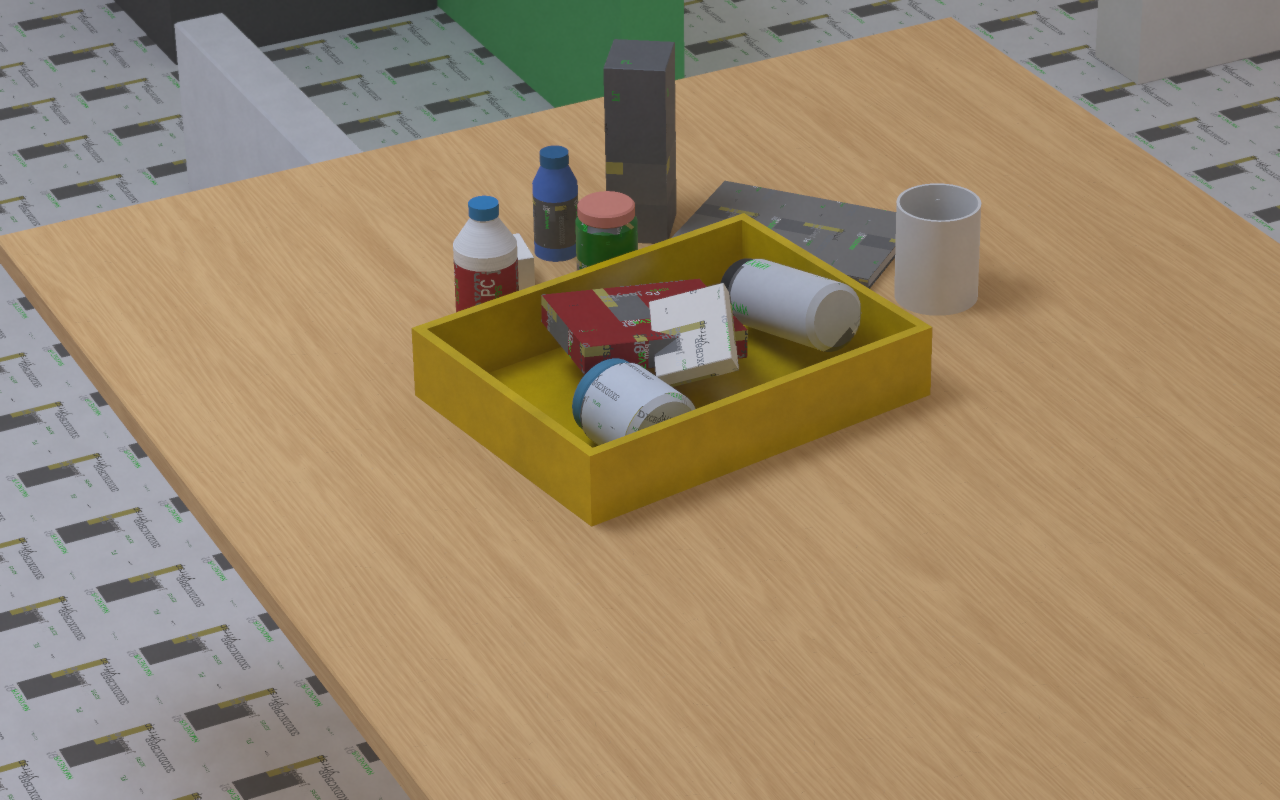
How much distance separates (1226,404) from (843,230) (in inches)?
19.43

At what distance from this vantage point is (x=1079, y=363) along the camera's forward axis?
138.87 inches

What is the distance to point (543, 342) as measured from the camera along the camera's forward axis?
3.549 metres

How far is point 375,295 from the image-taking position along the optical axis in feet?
12.041

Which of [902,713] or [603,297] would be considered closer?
[902,713]

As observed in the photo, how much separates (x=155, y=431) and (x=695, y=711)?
69.8 cm

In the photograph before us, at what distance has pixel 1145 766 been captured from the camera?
2.947m

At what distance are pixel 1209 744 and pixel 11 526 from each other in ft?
6.756

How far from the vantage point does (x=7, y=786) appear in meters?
4.102

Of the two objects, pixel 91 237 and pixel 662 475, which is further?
pixel 91 237

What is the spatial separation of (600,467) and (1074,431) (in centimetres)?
47.7

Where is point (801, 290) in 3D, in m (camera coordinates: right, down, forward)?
(0.156, -0.106, 3.463)

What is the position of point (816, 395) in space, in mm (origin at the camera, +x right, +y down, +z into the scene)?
(166, -4, 3384)

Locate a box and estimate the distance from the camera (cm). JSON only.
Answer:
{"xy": [642, 132], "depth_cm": 369.5}

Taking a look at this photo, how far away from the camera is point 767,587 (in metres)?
3.188

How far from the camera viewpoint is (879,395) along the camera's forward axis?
3436mm

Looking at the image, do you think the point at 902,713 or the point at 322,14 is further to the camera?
the point at 322,14

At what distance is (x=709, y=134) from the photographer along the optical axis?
3.984 metres
